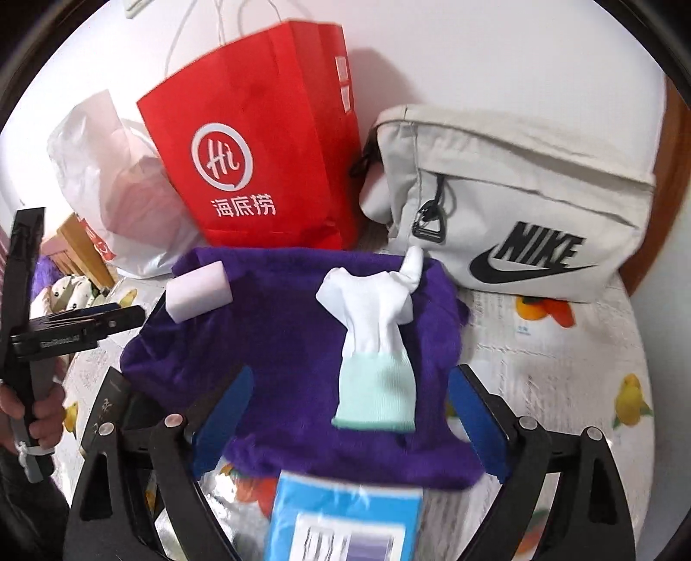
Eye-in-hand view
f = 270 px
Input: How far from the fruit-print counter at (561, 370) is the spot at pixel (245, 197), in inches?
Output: 15.1
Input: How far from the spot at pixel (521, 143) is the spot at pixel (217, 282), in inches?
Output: 13.3
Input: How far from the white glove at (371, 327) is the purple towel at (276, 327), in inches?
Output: 4.6
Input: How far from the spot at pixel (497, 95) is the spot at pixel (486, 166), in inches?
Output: 5.9
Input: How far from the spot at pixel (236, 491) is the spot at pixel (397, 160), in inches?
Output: 13.2
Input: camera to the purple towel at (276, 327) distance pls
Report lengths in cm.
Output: 27.2
